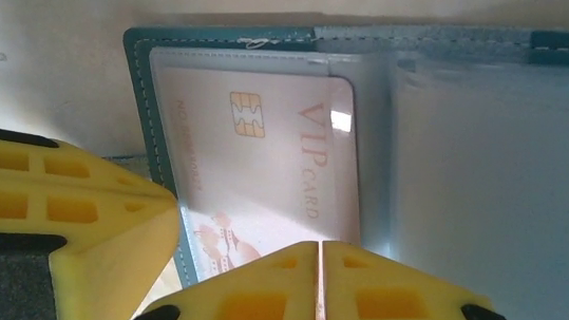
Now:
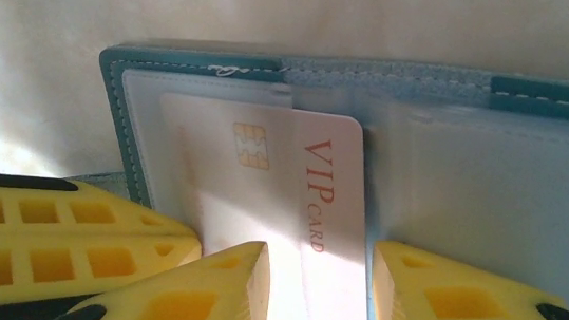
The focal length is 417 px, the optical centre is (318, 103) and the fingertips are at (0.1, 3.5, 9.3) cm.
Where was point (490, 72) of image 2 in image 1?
[529, 28]
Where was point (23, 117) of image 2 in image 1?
[43, 98]
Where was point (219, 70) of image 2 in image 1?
[248, 43]
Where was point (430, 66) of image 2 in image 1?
[467, 27]
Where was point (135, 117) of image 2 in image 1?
[161, 97]
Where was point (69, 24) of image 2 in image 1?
[96, 1]
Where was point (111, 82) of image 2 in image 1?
[135, 63]
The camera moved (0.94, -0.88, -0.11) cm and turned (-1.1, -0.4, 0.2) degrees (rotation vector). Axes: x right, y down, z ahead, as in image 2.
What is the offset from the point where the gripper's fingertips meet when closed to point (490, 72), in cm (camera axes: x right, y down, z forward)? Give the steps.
Same point in image 1: (529, 28)
Lens distortion: small
Corrected for the turn = (529, 28) rotated by (1.1, 0.4, -0.2) degrees = (533, 19)
Shift in y = 19 - 72 = -53 px
Pixels from centre = 19 - 103 = -84 px
Depth = (focal length × move down - pixels from centre × move ahead) / shift = (417 × (-0.88) - (-84) × (-0.11)) / (-53) = (-366.96 - 9.24) / (-53) = -376.2 / (-53) = 7.1 cm
Right of the camera = (x - centre x) × depth / focal length = (490 - 318) × 7.1 / 417 = 2.9 cm
Down from the camera = (y - centre y) × depth / focal length = (72 - 103) × 7.1 / 417 = -0.5 cm
From the fingertips = (right, down, depth) - fingertips = (2.9, -0.5, 7.1) - (0.1, 3.5, 9.3) = (2.8, -4.0, -2.2) cm
Would closing now pinch that exact spot? no
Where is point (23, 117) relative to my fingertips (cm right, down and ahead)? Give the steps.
Same point in image 1: (43, 98)
Lens distortion: small
Corrected for the turn = (43, 98) rotated by (1.1, 0.4, -0.2) degrees = (47, 91)
Shift in y = 91 - 117 = -26 px
Pixels from centre = 91 - 103 = -12 px
Depth = (focal length × move down - pixels from centre × move ahead) / shift = (417 × (-0.88) - (-12) × (-0.11)) / (-26) = (-366.96 - 1.32) / (-26) = -368.28 / (-26) = 14.2 cm
Right of the camera ≈ -10.2 cm
Down from the camera ≈ 0.5 cm
From the fingertips = (right, down, depth) - fingertips = (-10.2, 0.5, 14.2) - (0.1, 3.5, 9.3) = (-10.3, -3.0, 4.9) cm
Would closing now pinch that exact spot? no
